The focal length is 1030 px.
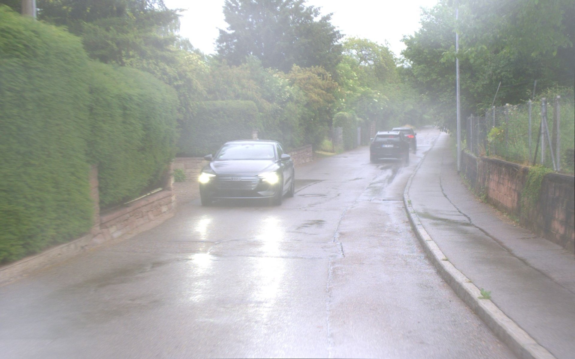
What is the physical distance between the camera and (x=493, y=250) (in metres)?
13.9

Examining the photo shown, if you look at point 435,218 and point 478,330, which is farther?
point 435,218

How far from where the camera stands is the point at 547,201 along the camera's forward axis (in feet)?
51.2

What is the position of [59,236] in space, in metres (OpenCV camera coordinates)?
(-2.77, 0.74, 12.53)

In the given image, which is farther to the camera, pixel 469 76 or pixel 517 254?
pixel 469 76

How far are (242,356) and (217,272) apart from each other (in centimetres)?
471

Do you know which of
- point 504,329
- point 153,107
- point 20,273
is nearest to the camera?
point 504,329

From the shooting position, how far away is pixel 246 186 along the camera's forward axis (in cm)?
2328

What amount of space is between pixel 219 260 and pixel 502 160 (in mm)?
9414

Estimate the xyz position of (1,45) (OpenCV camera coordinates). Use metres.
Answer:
(-2.78, -1.27, 10.04)

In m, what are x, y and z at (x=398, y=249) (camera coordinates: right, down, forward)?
(1.68, 1.09, 15.27)

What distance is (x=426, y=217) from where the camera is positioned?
1896 centimetres

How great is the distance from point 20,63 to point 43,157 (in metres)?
1.31

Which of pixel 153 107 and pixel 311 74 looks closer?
pixel 153 107

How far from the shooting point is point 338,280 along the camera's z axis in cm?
1196

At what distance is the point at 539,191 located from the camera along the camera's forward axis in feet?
52.8

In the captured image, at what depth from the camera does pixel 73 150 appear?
13.0 m

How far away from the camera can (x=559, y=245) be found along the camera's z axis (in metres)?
14.3

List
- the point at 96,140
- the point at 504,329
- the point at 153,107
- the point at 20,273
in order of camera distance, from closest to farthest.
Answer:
the point at 504,329
the point at 20,273
the point at 96,140
the point at 153,107

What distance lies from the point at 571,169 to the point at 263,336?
7818mm

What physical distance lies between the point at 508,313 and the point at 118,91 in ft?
24.7

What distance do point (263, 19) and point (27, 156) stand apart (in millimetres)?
36171

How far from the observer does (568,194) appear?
1413 centimetres
